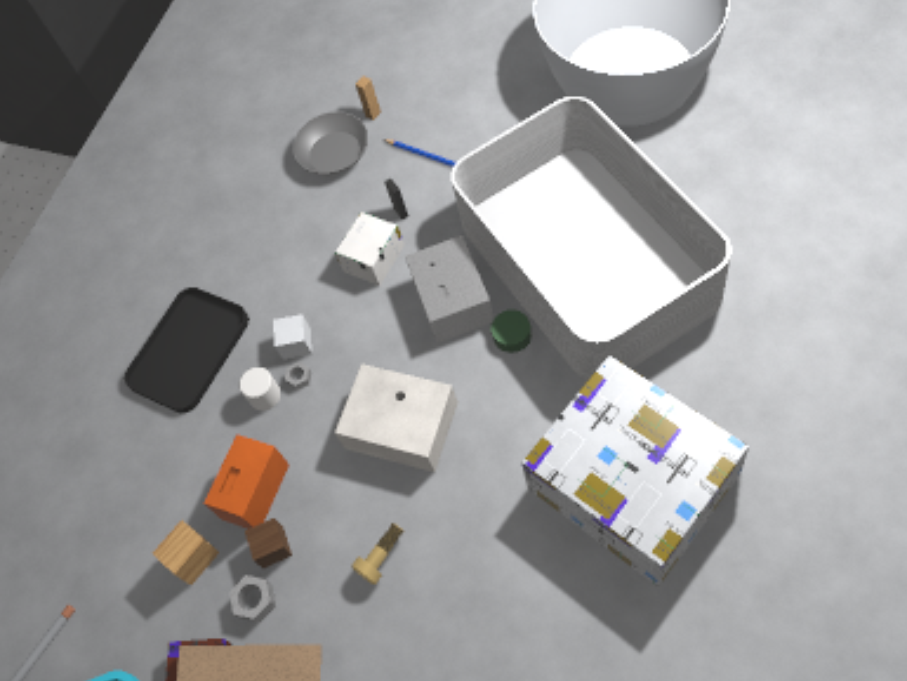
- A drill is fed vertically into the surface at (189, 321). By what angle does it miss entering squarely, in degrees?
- 0 degrees
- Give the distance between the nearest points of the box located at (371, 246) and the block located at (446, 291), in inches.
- 1.2 in
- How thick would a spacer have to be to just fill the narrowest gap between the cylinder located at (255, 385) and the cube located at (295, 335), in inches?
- 1.1 in
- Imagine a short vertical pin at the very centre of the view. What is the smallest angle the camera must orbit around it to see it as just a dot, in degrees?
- 28 degrees
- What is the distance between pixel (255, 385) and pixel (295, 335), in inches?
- 2.8 in
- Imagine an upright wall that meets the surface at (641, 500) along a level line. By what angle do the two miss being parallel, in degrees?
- 90 degrees
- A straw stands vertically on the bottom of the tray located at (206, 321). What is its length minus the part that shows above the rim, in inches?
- 0.4 in
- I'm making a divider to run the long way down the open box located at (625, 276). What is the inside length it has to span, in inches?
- 10.8 in
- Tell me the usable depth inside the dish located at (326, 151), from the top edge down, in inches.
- 0.9 in
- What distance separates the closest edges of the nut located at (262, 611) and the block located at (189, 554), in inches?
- 1.8 in
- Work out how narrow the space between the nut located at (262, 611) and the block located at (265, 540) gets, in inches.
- 0.5 in
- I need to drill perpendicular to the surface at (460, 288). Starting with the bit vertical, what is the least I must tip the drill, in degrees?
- 1 degree
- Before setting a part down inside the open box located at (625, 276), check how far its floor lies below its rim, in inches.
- 3.8 in
